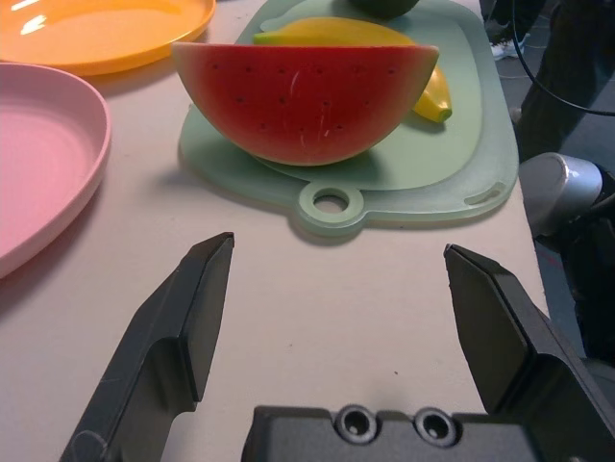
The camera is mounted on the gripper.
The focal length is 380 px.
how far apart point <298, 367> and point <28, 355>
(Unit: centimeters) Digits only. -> 11.5
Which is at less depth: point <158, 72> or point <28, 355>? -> point <28, 355>
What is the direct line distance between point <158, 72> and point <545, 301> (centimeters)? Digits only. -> 31.4
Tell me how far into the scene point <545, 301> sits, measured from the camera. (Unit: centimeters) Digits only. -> 17.7
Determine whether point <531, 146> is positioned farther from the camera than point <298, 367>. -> yes
